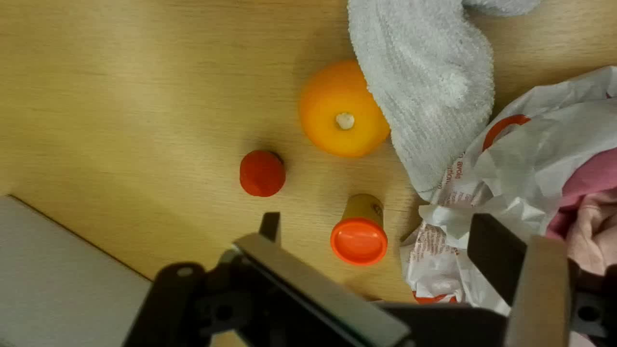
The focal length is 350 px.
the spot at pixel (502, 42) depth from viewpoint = 25.6 centimetres
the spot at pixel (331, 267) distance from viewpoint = 41.9 centimetres
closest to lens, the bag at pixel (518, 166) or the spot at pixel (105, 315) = the bag at pixel (518, 166)
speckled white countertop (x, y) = no speckled white countertop visible
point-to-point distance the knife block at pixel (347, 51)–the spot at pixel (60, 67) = not visible
